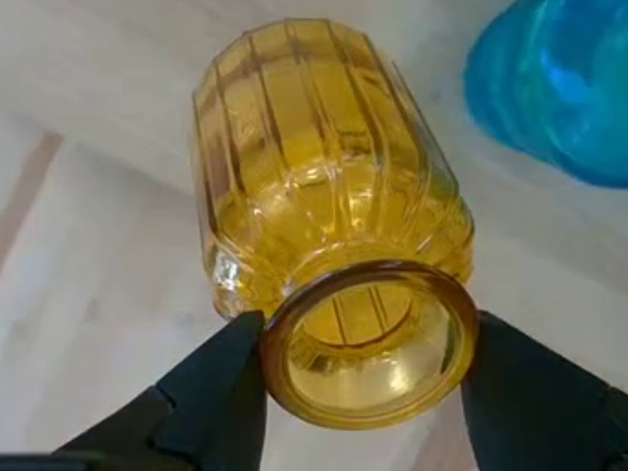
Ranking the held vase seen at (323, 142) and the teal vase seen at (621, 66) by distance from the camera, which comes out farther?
The teal vase
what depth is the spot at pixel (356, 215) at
4.1 in
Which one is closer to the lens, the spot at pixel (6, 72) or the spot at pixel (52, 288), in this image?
The spot at pixel (6, 72)
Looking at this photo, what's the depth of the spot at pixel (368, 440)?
12.4 in
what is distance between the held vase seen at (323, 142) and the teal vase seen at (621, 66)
3.5 in
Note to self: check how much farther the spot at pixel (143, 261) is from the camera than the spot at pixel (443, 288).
7.5 in
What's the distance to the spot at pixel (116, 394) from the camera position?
11.7 in
